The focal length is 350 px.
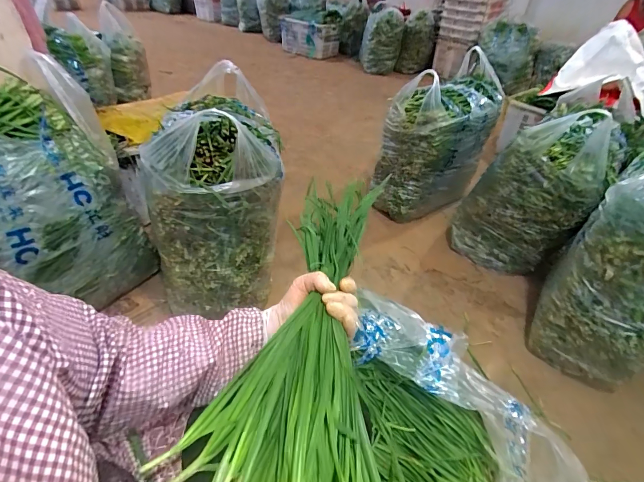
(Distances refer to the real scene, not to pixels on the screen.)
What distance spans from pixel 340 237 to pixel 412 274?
1009mm

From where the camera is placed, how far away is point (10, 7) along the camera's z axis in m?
0.873

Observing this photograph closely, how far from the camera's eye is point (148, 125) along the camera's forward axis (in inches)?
54.08

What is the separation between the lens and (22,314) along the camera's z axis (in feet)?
0.728

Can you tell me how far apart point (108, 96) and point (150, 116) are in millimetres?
588

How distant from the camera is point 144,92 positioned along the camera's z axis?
2.324 meters

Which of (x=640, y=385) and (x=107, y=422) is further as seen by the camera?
(x=640, y=385)

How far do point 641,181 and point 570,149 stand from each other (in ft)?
1.118

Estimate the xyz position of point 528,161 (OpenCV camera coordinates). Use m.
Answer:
(0.693, -0.267, 1.137)

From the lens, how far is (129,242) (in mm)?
1060

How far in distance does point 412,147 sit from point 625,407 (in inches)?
43.69

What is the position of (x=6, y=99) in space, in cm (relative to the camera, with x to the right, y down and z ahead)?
(-74.1, -33.4, 83.0)

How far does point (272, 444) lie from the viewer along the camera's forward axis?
0.353m

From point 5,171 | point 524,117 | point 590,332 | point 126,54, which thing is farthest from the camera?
point 524,117

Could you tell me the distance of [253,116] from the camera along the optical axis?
1147 mm

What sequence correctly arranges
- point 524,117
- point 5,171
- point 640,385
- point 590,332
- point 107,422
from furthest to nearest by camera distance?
point 524,117 → point 640,385 → point 590,332 → point 5,171 → point 107,422

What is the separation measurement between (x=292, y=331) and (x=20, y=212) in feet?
2.615

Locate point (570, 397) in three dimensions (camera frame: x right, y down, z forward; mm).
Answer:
(744, 466, 1017)

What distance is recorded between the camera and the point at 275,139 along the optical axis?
1152 mm

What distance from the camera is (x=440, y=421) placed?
0.773 meters

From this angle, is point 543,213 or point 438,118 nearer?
point 543,213

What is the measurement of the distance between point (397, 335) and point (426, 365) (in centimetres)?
10.2

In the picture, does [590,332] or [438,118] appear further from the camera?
[438,118]
